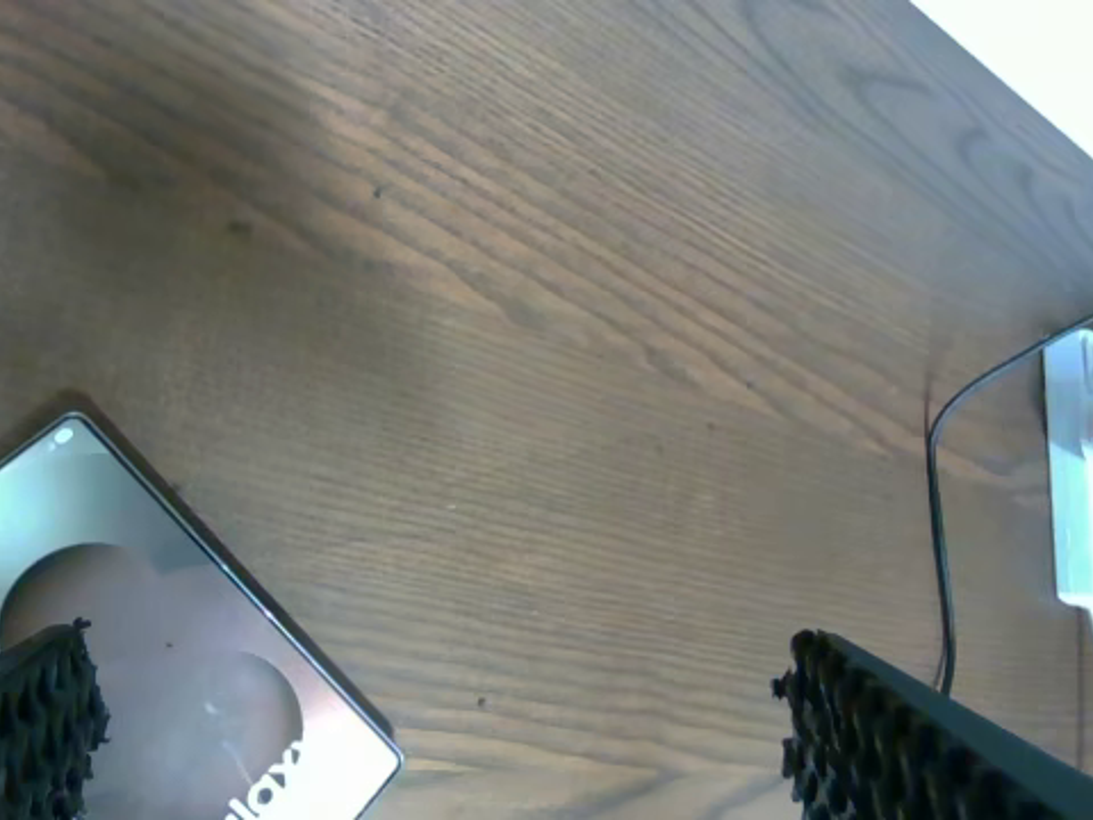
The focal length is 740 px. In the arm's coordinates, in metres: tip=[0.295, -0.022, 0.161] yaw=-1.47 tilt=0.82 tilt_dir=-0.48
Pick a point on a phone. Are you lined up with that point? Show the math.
Phone: pixel (62, 543)
Where the gripper would land if lowered straight down: (188, 602)
Error right in the picture ≈ -0.038 m
Error up in the picture ≈ 0.018 m
Picture right, in the arm's axes = (cos(yaw), sin(yaw)) = (cos(-1.47), sin(-1.47)) = (0.101, -0.995)
Picture up, in the arm's axes = (-sin(yaw), cos(yaw)) = (0.995, 0.101)
Move = error right × picture right + error up × picture up = -0.038 × (0.101, -0.995) + 0.018 × (0.995, 0.101) = (0.014, 0.040) m
Goal = tip + move = (0.295, -0.022) + (0.014, 0.040) = (0.309, 0.018) m
Distance to move = √(0.014² + 0.040²) = 0.042 m
Lined up (within 0.02 m)? 0.042 ≥ 0.02, so no
